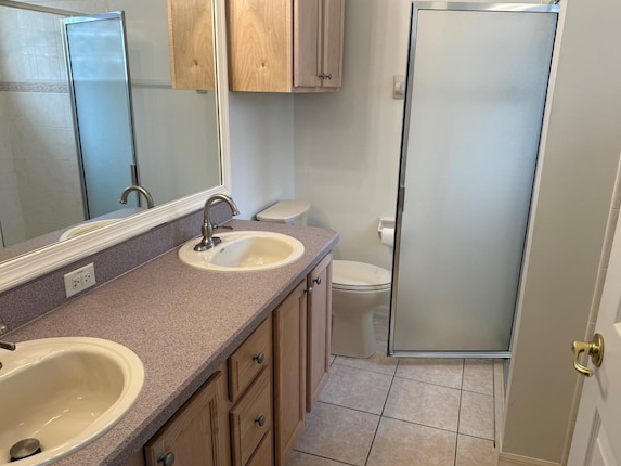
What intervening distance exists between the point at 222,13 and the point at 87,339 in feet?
4.84

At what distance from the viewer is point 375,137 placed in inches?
116

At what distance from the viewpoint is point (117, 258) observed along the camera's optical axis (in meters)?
1.59

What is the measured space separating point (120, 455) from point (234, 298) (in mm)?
624

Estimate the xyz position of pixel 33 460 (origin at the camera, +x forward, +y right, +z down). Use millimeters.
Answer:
(814, -457, 374)

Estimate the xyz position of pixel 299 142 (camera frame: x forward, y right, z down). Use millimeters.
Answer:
(3093, -68, -574)

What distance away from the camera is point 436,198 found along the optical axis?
2.42 metres

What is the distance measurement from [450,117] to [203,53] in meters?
1.16

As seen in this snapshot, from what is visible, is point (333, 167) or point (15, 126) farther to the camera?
point (333, 167)

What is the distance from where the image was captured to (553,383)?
1.88m

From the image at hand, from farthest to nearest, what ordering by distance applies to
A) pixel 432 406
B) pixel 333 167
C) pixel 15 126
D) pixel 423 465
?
1. pixel 333 167
2. pixel 432 406
3. pixel 423 465
4. pixel 15 126

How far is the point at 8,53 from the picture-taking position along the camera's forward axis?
125cm

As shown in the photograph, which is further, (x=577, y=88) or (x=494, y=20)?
(x=494, y=20)

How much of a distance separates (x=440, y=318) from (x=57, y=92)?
2079 millimetres

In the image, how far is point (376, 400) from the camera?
8.02 feet

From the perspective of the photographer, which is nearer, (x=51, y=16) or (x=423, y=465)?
(x=51, y=16)

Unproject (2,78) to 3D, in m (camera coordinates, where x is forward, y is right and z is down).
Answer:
(1.25, -0.78, -0.39)

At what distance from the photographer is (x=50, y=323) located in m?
1.28

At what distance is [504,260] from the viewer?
2.47m

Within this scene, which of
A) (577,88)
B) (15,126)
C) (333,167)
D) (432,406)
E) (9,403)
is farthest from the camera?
(333,167)

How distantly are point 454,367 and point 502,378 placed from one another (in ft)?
0.83

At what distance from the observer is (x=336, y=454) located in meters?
2.09

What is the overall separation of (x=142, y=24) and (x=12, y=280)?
3.39 ft
